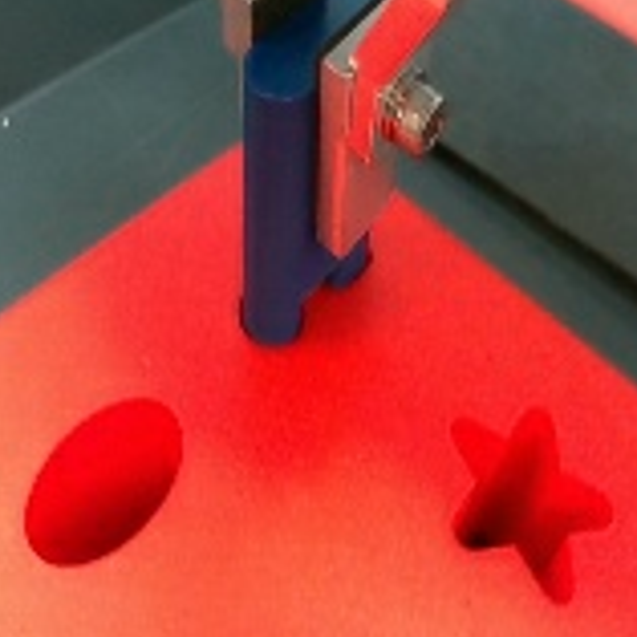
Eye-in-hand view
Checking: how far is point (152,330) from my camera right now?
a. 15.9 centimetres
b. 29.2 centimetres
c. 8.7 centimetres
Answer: a
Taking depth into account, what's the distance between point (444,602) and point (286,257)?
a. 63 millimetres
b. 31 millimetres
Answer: a
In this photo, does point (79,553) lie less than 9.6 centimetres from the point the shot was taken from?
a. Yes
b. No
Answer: b
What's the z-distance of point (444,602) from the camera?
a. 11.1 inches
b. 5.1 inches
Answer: b
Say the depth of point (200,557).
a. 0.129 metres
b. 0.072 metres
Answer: a
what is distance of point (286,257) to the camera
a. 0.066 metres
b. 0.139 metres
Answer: b
